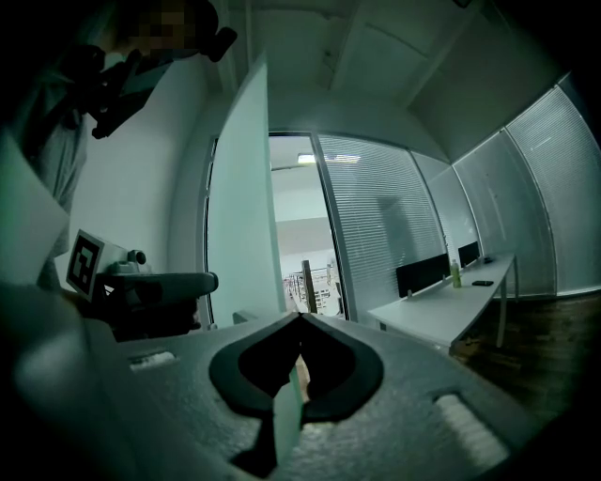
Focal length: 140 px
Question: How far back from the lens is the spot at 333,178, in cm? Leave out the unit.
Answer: 104

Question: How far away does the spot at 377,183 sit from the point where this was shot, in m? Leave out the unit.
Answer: 1.11

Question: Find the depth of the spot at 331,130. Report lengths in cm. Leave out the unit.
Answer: 112

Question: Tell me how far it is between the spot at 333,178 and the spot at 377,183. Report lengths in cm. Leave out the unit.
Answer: 42

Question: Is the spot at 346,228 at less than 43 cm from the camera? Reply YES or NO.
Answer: NO

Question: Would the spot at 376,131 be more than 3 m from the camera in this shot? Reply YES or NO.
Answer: NO

